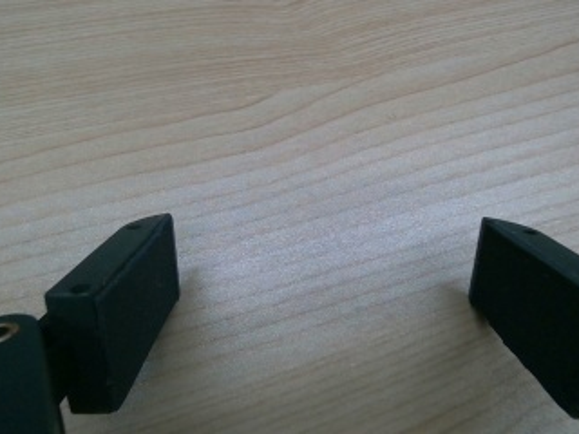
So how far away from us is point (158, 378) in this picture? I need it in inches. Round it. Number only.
4
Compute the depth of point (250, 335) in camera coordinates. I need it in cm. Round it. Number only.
10
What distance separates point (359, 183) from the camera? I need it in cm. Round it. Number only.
12
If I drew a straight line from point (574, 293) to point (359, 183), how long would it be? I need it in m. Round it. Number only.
0.07
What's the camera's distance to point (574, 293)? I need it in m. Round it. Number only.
0.06
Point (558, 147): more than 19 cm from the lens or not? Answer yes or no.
No.
